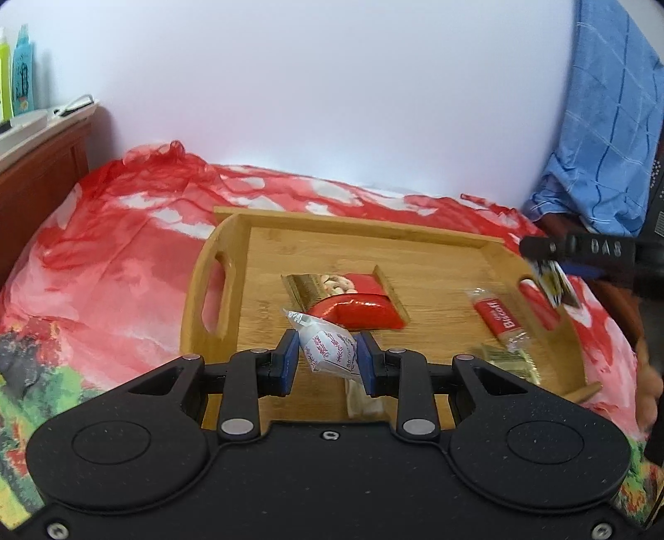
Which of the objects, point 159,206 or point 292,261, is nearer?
point 292,261

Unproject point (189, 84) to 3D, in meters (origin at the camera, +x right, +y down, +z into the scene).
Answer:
(-0.246, -0.309, 0.435)

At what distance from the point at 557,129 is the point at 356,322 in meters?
0.69

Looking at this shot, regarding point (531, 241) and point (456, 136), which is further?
point (456, 136)

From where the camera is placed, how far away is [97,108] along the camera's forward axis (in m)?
0.42

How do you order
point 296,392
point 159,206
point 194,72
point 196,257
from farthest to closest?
point 194,72 → point 159,206 → point 196,257 → point 296,392

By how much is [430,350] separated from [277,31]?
0.51m

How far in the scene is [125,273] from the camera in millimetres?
249

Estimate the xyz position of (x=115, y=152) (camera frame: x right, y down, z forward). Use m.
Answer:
(-0.430, -0.219, 0.482)

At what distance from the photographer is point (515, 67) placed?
0.44 metres

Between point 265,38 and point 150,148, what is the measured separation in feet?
0.93

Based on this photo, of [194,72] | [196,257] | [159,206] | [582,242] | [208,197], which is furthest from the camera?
[194,72]

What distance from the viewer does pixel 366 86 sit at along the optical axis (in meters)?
0.48

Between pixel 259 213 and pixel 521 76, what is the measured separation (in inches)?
22.88

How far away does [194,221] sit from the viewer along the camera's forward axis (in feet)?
1.10

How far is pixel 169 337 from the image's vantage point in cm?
21.3

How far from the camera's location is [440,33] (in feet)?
1.35

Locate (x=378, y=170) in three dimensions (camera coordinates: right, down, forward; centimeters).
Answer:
(9.5, -17.7, 58.3)

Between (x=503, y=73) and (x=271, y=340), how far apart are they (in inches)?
24.49

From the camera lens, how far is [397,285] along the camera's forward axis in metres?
0.30

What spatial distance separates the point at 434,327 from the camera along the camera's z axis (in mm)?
262

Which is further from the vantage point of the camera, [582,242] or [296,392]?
[296,392]

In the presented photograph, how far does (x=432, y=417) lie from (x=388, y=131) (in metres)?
0.55
